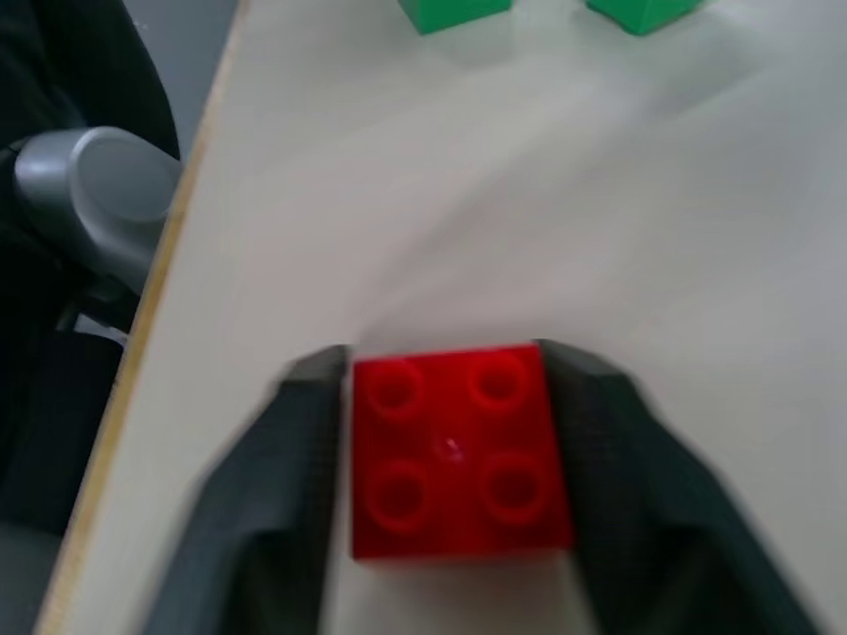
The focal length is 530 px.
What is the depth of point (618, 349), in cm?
10.3
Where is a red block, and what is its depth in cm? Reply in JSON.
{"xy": [457, 470], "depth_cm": 8.1}
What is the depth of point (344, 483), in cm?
8.3
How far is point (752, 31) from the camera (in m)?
0.148
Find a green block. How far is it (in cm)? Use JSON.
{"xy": [633, 19], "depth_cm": 15.1}
